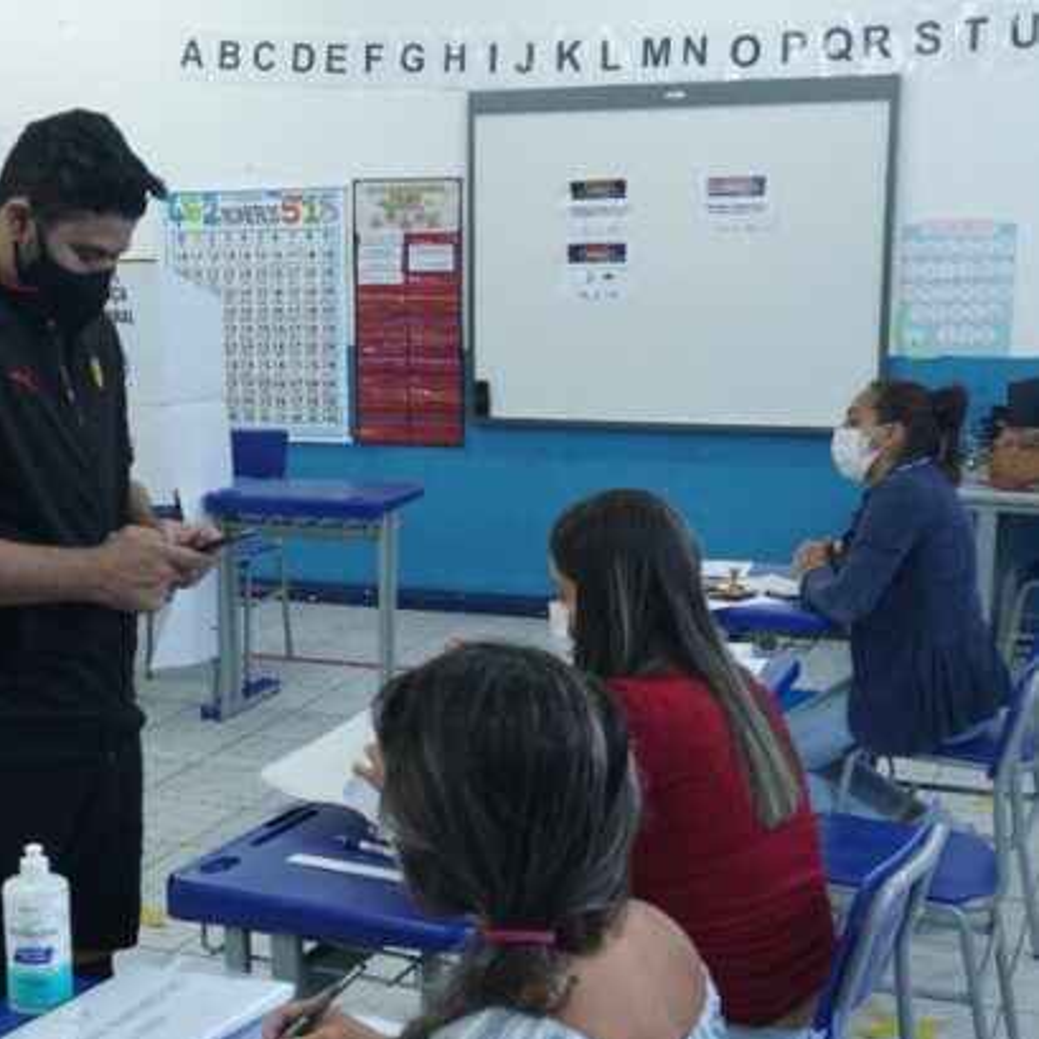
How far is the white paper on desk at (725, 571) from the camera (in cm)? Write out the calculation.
Edges: (702, 570), (752, 570)
Actual size ≈ 11.8 cm
Size in the image = 752 - 702 = 50 px
Focal length ≈ 1800 px
Distance = focal length · actual size / size in the image = 1800 · 11.8 / 50 = 424.8 cm
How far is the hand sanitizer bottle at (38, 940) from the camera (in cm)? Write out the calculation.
Edges: (34, 843), (41, 1014)
Actual size ≈ 16.8 cm
Size in the image = √((41 - 34)² + (1014 - 843)²) = 171 px
Distance = focal length · actual size / size in the image = 1800 · 16.8 / 171 = 176.8 cm
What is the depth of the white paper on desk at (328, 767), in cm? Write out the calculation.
Edges: (264, 783), (369, 783)
Actual size ≈ 13.9 cm
Size in the image = 369 - 264 = 105 px
Distance = focal length · actual size / size in the image = 1800 · 13.9 / 105 = 238.3 cm
